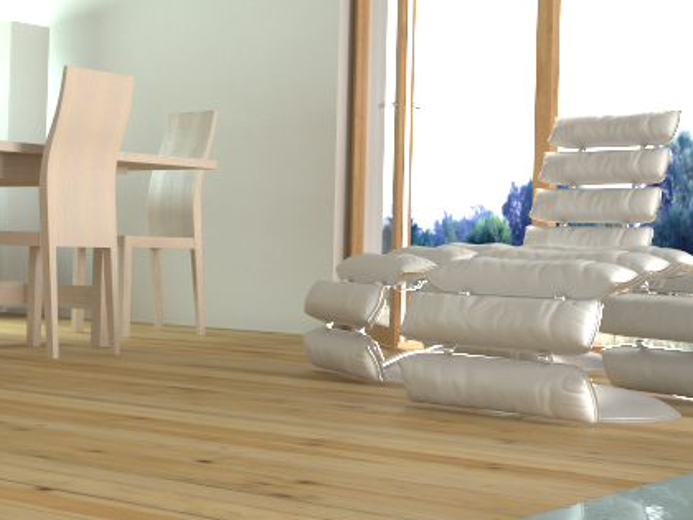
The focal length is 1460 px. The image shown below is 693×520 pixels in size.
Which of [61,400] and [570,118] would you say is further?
[570,118]

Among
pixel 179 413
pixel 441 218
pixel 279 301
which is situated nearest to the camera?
pixel 179 413

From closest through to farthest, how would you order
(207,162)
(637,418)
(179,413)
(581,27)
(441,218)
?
1. (179,413)
2. (637,418)
3. (207,162)
4. (581,27)
5. (441,218)

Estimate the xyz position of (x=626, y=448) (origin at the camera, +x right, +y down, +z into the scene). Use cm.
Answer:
(59, 40, 322)

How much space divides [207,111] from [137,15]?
1193 mm

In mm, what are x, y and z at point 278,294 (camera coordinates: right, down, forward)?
(-329, 165, 7006)

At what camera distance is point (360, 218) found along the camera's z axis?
6747 millimetres

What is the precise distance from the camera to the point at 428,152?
81.8 ft

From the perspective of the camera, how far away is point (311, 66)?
691cm

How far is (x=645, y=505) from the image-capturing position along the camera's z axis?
2483 millimetres

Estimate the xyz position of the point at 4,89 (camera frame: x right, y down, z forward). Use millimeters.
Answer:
(-1781, -886, 7470)

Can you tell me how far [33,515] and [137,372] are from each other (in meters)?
2.45

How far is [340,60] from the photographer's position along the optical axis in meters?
6.84

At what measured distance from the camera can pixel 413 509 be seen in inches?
92.6

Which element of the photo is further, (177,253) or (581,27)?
(177,253)

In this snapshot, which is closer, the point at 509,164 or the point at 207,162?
the point at 207,162

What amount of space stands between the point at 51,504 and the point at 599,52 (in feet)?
14.7

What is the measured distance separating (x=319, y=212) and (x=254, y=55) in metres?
0.86

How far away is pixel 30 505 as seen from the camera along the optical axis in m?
2.22

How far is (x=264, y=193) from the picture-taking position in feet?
23.1

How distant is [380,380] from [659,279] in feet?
2.95

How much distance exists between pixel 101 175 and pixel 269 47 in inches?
78.9

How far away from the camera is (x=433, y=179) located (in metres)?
25.0
